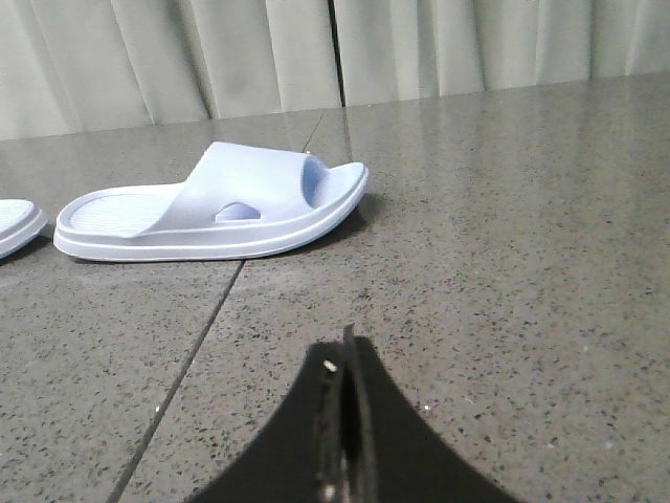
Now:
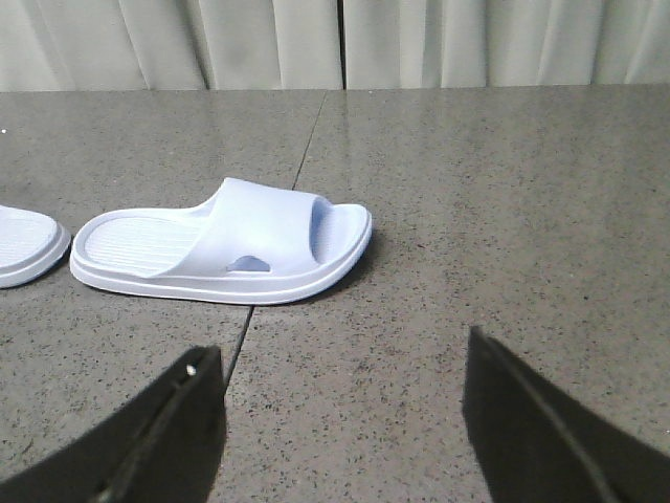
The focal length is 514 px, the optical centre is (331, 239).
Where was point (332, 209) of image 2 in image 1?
[327, 172]
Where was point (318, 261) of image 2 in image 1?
[312, 205]
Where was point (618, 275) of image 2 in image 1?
[642, 201]
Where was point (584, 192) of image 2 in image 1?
[595, 148]
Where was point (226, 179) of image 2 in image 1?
[212, 145]
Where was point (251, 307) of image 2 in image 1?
[242, 261]
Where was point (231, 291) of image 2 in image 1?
[219, 244]
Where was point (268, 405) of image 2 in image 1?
[256, 334]
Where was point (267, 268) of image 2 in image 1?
[257, 215]
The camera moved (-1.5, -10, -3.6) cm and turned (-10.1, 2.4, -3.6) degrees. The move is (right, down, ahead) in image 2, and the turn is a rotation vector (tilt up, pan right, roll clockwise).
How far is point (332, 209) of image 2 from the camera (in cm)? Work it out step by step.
In image 1: (327, 172)
Lens distortion: small
Without the rotation = (327, 172) rotated by (10.1, -2.4, 3.6) degrees = (312, 76)
Disparity in y = 76 - 209 = -133 px
Pixels from centre = 76 - 239 = -163 px
Depth = (focal length * move down - pixels from centre * move ahead) / disparity = (514 * (-10) - (-163) * (-3.6)) / (-133) = (-5140 - 586.8) / (-133) = -5726.8 / (-133) = 43.1 cm
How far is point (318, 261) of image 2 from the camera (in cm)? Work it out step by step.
In image 1: (312, 205)
Lens distortion: small
Without the rotation = (312, 205) rotated by (10.1, -2.4, 3.6) degrees = (295, 110)
Disparity in y = 110 - 261 = -151 px
Pixels from centre = 110 - 239 = -129 px
Depth = (focal length * move down - pixels from centre * move ahead) / disparity = (514 * (-10) - (-129) * (-3.6)) / (-151) = (-5140 - 464.4) / (-151) = -5604.4 / (-151) = 37.1 cm
